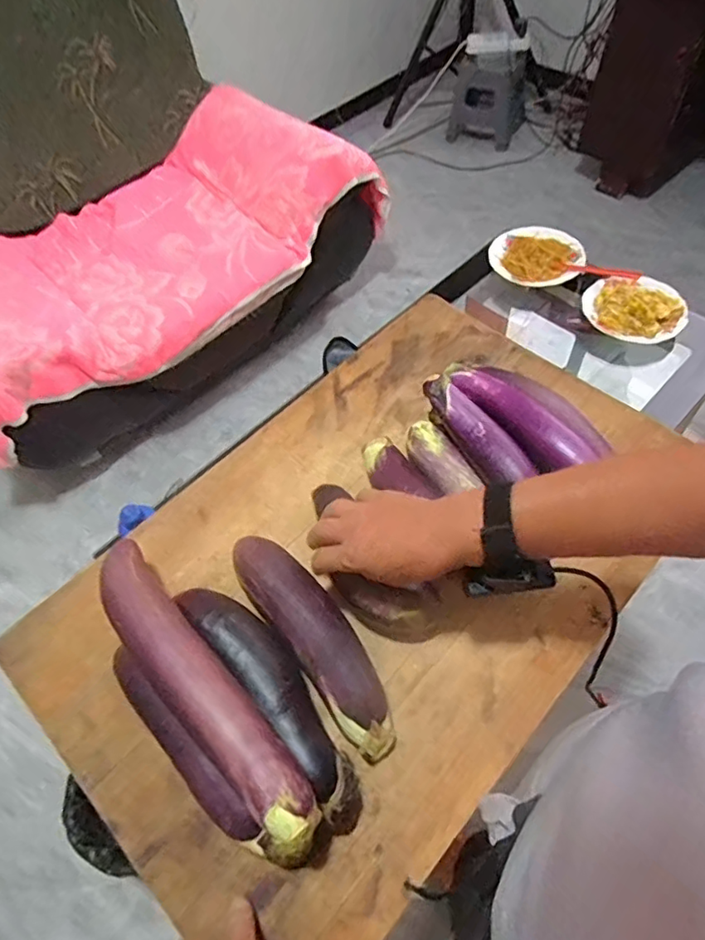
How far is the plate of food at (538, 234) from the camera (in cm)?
128.6
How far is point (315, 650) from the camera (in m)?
0.496
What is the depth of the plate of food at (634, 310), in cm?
117.4
